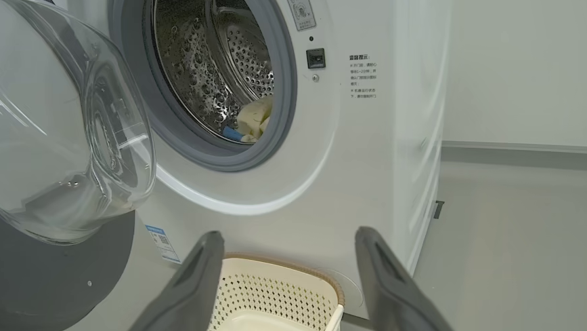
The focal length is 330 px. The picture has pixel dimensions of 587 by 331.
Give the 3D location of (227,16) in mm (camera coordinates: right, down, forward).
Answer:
(-140, -311, 725)

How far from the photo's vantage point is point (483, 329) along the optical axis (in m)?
0.532

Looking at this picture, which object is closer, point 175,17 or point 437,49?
point 437,49

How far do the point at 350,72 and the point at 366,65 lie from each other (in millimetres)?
19

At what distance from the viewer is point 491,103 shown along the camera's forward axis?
2.921ft

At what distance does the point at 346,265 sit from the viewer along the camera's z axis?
20.00 inches

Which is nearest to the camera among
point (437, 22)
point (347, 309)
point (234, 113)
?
point (437, 22)

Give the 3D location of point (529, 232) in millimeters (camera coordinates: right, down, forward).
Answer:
(515, 147, 715)

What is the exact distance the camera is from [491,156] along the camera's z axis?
1.025 meters

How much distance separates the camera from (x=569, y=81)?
31.66 inches

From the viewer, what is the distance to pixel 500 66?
2.765 ft

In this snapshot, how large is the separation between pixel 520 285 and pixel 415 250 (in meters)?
0.203

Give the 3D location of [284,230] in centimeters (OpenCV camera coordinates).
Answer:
(-1.6, 10.7, 53.6)

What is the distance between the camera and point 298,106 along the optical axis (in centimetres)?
42.9

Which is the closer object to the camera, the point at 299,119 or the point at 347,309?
the point at 299,119

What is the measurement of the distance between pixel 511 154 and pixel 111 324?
116.1 centimetres

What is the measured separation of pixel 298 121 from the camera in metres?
0.439

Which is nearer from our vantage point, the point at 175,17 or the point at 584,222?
the point at 175,17

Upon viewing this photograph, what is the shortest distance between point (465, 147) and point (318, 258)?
66.9 cm

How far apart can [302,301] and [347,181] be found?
26.3 centimetres

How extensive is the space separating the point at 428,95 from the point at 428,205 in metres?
0.289

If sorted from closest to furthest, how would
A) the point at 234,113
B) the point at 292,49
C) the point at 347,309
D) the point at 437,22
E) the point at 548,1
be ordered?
the point at 292,49 < the point at 437,22 < the point at 347,309 < the point at 234,113 < the point at 548,1

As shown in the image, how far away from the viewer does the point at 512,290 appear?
0.592 metres
